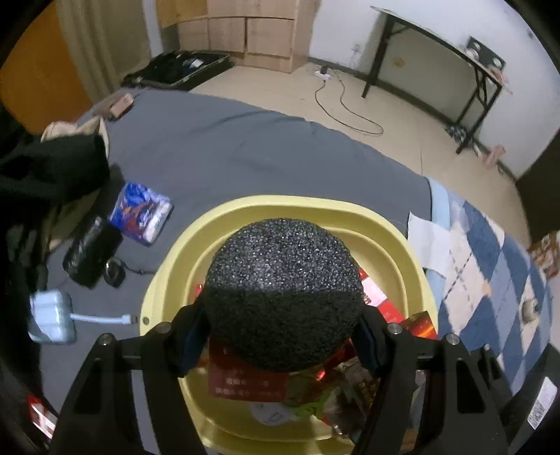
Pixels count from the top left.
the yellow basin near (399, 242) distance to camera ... 19.5 cm.
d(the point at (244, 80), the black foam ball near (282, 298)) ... 157.6 cm.
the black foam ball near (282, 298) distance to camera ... 8.3 cm.
